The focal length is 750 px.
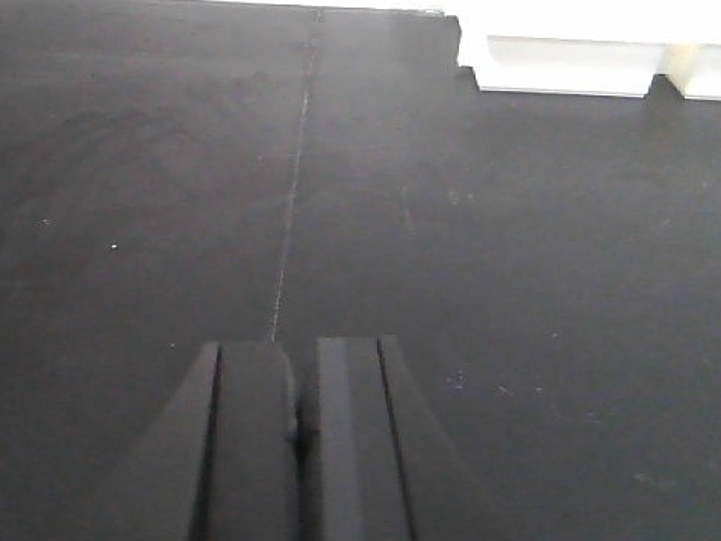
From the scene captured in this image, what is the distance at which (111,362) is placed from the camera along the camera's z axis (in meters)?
0.328

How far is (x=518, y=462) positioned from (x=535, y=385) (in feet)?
0.147

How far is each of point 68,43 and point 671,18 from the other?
48.6cm

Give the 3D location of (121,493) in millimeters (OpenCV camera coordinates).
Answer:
(-25, 23, 78)

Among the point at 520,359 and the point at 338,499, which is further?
the point at 520,359

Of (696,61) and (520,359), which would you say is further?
(696,61)

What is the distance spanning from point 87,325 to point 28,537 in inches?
4.34

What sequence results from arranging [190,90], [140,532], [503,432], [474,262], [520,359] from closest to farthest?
[140,532] → [503,432] → [520,359] → [474,262] → [190,90]

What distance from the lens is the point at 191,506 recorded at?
0.077 metres

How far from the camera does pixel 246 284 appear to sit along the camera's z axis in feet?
1.240

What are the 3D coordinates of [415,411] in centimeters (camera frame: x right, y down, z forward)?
(0.7, 1.8, 9.8)

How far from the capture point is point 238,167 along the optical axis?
47.2cm

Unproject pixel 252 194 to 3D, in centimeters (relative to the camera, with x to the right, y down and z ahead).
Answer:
(-6.5, -4.5, 44.6)

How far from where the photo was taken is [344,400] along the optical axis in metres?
0.098

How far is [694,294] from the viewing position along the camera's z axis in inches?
15.86

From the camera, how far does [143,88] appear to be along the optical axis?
561 mm

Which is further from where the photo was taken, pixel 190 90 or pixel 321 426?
pixel 190 90

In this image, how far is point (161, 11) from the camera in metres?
0.710

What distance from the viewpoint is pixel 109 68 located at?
58.8 cm

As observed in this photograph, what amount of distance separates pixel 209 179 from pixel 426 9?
0.403 m

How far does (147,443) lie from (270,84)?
0.523m

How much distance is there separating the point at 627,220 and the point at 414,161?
132 mm

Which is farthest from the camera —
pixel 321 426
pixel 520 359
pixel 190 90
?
pixel 190 90
